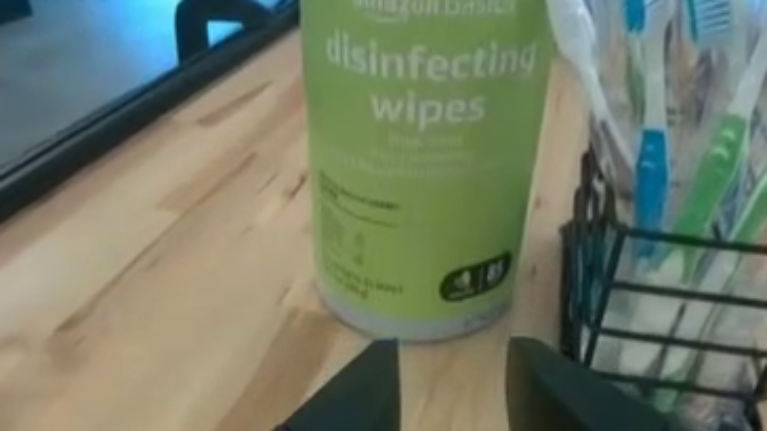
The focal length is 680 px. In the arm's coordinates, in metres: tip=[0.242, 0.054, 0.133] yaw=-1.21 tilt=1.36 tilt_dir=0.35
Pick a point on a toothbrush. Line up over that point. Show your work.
Toothbrush: pixel (568, 15)
Going straight down, the gripper lands: below the image
Gap right in the image ≈ 0.049 m
Gap up in the image ≈ 0.161 m
Image right, in the arm's axes = (cos(yaw), sin(yaw)) = (cos(-1.21), sin(-1.21)) = (0.353, -0.936)
Image up, in the arm's axes = (-sin(yaw), cos(yaw)) = (0.936, 0.353)
Move = gap right × image right + gap up × image up = 0.049 × (0.353, -0.936) + 0.161 × (0.936, 0.353) = (0.168, 0.011) m
Goal = tip + move = (0.242, 0.054) + (0.168, 0.011) = (0.410, 0.065) m
Distance to move = √(0.168² + 0.011²) = 0.168 m
Lined up before the move (within 0.02 m)? 0.168 ≥ 0.02, so no
